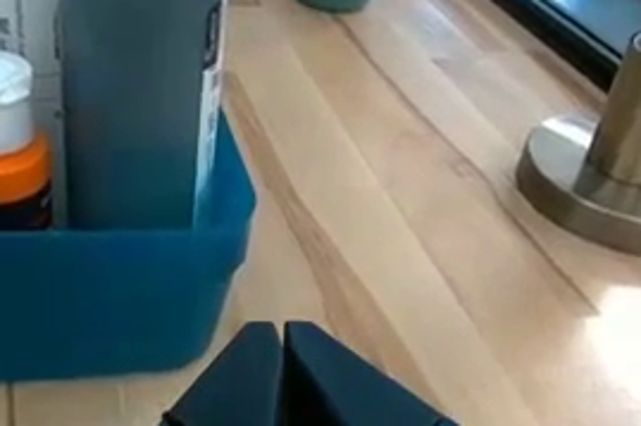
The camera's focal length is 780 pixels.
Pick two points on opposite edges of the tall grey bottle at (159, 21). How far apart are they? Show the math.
Physical size ≈ 4.7 cm
Endpoints: (60, 21), (222, 21)
Apparent size = 222 − 60 = 162 px
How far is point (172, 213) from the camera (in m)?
0.252
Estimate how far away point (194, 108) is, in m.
0.234
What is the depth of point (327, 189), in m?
0.368
